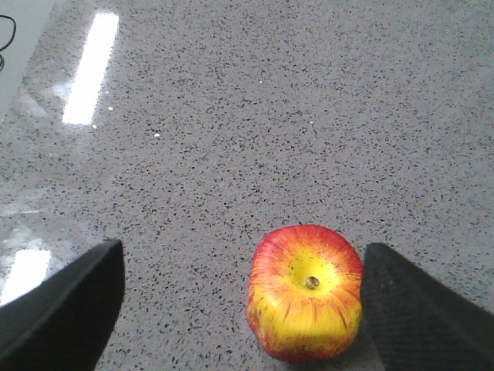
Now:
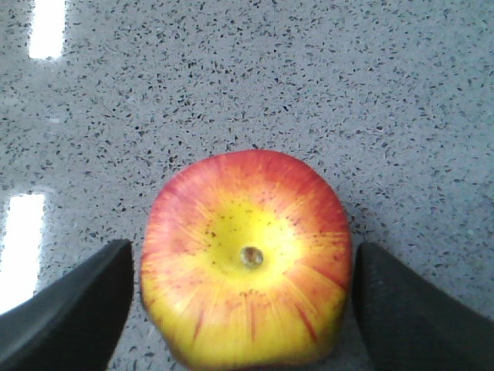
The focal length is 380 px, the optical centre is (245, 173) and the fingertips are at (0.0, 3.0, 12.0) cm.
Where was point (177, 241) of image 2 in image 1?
[274, 269]
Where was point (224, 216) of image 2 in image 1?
[298, 259]
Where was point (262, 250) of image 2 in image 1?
[318, 278]
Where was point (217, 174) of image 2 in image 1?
[295, 235]
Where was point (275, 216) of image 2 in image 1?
[325, 262]
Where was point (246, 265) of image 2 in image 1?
[310, 285]
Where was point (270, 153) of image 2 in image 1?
[322, 228]
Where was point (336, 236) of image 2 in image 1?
[357, 275]
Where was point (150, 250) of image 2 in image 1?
[259, 272]
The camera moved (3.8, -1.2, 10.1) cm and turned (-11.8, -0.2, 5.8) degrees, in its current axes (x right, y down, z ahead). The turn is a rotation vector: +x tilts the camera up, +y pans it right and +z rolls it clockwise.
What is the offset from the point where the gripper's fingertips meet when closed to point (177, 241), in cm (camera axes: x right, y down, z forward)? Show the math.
Same point in image 1: (274, 269)
Lens distortion: small
Without the rotation = (274, 269) rotated by (11.8, 0.2, -5.8) degrees = (280, 186)
Parallax in x = 280 - 177 = 103 px
Pixels from centre = 280 - 245 = 35 px
Depth = (focal length · move right - pixels from centre · move ahead) / parallax = (380 · 3.8 - 35 · 10.1) / 103 = (1444 - 353.5) / 103 = 1090.5 / 103 = 10.6 cm
Right of the camera = (x - centre x) · depth / focal length = (177 - 245) · 10.6 / 380 = -1.9 cm
Down from the camera = (y - centre y) · depth / focal length = (241 - 173) · 10.6 / 380 = 1.9 cm
From the fingertips = (right, down, depth) - fingertips = (-1.9, 1.9, 10.6) - (0.0, 3.0, 12.0) = (-1.9, -1.1, -1.4) cm
Would closing now pinch that exact spot? maybe
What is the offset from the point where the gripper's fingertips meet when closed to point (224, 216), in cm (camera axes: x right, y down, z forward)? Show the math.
Same point in image 1: (298, 259)
Lens distortion: small
Without the rotation = (298, 259) rotated by (11.8, 0.2, -5.8) degrees = (302, 174)
Parallax in x = 302 - 224 = 78 px
Pixels from centre = 302 - 245 = 57 px
Depth = (focal length · move right - pixels from centre · move ahead) / parallax = (380 · 3.8 - 57 · 10.1) / 78 = (1444 - 575.7) / 78 = 868.3 / 78 = 11.1 cm
Right of the camera = (x - centre x) · depth / focal length = (224 - 245) · 11.1 / 380 = -0.6 cm
Down from the camera = (y - centre y) · depth / focal length = (216 - 173) · 11.1 / 380 = 1.3 cm
From the fingertips = (right, down, depth) - fingertips = (-0.6, 1.3, 11.1) - (0.0, 3.0, 12.0) = (-0.6, -1.7, -0.9) cm
Would closing now pinch that exact spot? no
